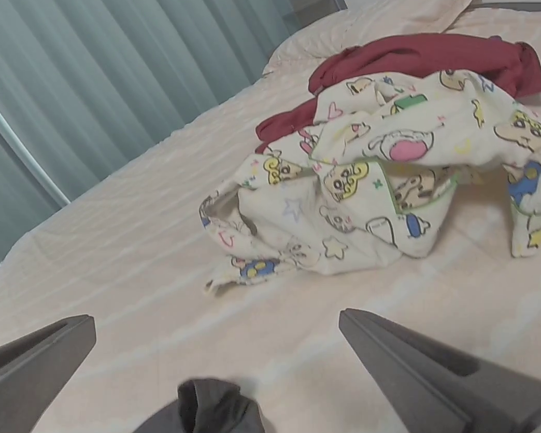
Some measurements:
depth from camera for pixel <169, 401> Estimated at 20.4 centimeters.
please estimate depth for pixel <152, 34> Its depth is about 104.7 centimeters.
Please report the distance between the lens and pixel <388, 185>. I'd say 21.3 centimeters.
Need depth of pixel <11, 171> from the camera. 106.9 centimeters, roughly.
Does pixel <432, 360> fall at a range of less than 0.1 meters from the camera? yes
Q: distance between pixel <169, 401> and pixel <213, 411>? Somewhere around 6.7 centimeters.
